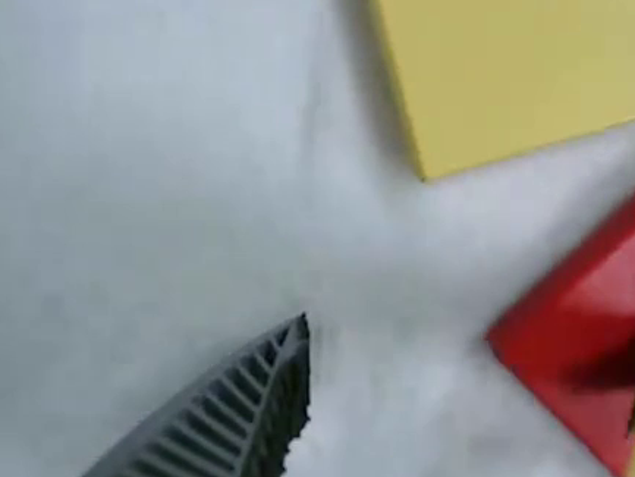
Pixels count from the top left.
(1) Depth reading at the spot at (78, 421) in cm? No need to be exact.
Solution: 13 centimeters
(2) How far does the yellow triangle at (537, 18) lie from the point of view of this shot in cm? No need to be exact.
Solution: 11 centimeters
(3) Camera distance of the spot at (46, 122) in cm? No need to be exact.
Solution: 12 centimeters
(4) Camera-to-spot at (358, 184) range in cm? No need to be exact.
Solution: 12 centimeters
(5) So how far away from us is the spot at (481, 338) in this picture in cm? No need to be exact.
Solution: 13 centimeters
(6) How far into the scene is the spot at (184, 28), counting from the camera in cm? No need to be exact.
Solution: 12 centimeters
